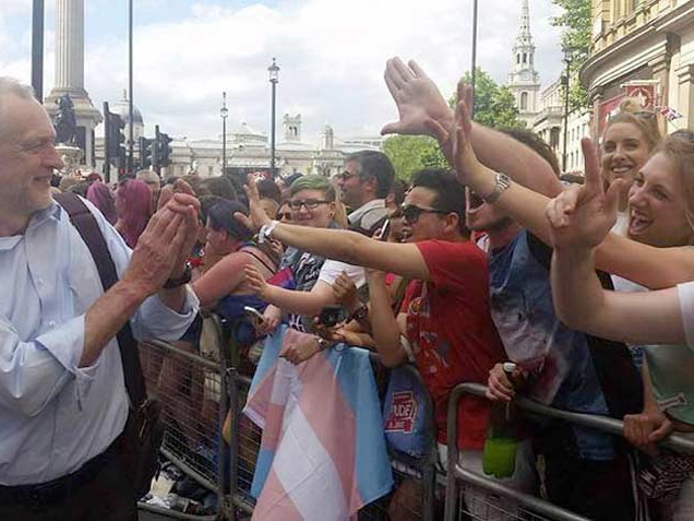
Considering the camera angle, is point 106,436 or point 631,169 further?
point 631,169

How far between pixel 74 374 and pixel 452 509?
57.8 inches

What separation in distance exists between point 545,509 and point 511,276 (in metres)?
0.76

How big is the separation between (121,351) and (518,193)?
4.60 ft

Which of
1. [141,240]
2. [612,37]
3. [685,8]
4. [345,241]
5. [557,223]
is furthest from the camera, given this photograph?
[612,37]

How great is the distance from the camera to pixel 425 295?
3.30 metres

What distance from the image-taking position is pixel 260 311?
4526 mm

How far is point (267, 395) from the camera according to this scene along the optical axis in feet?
13.1

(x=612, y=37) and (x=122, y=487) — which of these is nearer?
(x=122, y=487)

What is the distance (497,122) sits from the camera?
78.5 metres

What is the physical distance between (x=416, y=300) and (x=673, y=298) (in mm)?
1370

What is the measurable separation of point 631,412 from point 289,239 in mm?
1371

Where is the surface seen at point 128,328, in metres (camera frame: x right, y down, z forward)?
(-0.75, 0.23, 2.89)

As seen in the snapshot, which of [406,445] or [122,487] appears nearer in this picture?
[122,487]

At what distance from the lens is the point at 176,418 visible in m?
5.38

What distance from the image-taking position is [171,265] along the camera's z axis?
8.30 ft

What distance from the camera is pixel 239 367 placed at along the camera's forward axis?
178 inches

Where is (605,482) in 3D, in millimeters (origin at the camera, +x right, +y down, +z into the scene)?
(834, 716, 2767)

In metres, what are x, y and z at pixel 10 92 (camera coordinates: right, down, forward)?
(-1.01, -0.50, 2.53)

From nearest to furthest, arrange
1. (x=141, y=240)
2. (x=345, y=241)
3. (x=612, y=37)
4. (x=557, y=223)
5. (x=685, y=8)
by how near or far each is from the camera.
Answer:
(x=557, y=223), (x=141, y=240), (x=345, y=241), (x=685, y=8), (x=612, y=37)

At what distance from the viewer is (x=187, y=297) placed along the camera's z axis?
9.85 ft

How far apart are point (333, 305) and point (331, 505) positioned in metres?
0.84

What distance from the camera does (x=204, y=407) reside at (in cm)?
495
